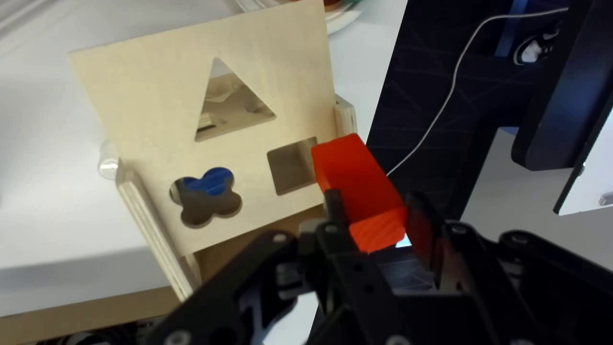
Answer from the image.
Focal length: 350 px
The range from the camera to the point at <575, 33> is 24 cm.
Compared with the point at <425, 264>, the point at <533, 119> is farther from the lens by 14 cm.
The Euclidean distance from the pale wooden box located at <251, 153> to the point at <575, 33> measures 24 cm.
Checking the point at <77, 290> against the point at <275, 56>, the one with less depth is the point at <275, 56>.
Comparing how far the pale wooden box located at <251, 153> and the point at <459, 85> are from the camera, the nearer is the pale wooden box located at <251, 153>.
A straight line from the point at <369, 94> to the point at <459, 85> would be 113 cm long.
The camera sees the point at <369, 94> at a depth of 38 cm.
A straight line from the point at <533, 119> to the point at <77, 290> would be 47 cm long.
